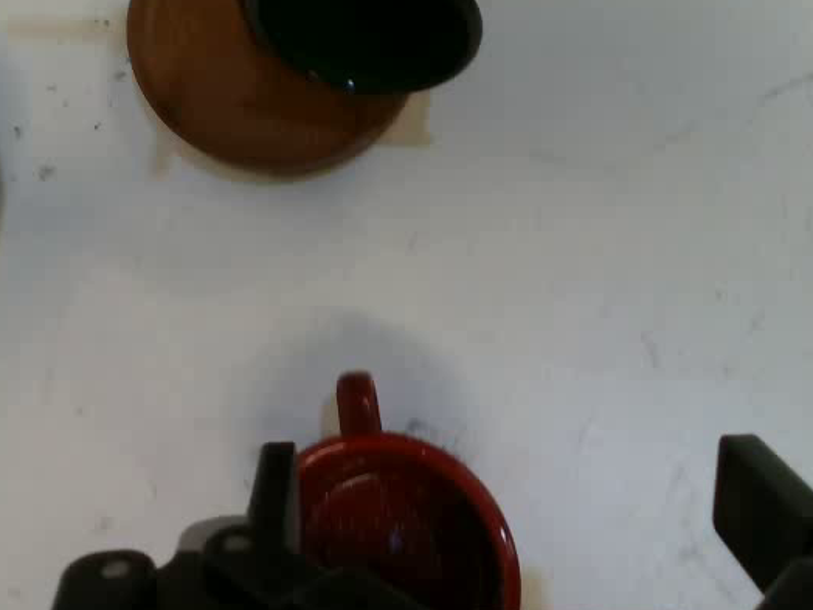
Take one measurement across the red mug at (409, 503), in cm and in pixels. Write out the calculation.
Physical span ≈ 8.4 cm
Edge pixels: (306, 449), (519, 562)
Span in the image = √((519 − 306)² + (562 − 449)²) = 241 px
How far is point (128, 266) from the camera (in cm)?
45.5
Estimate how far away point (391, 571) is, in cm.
38.5
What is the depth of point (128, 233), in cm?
45.9
